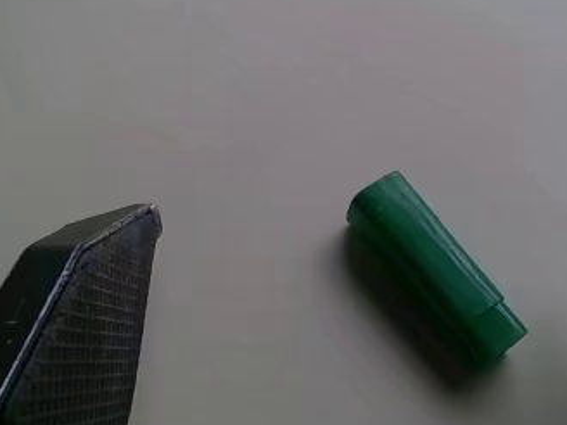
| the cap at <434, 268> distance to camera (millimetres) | 102 |
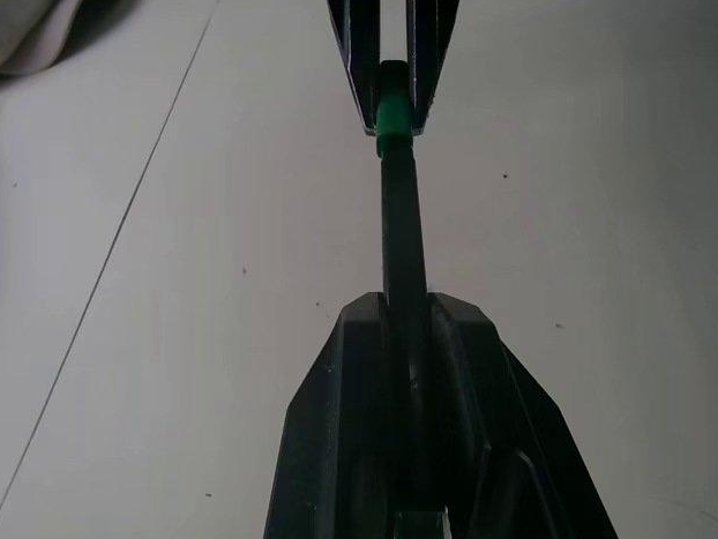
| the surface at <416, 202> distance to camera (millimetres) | 101 |
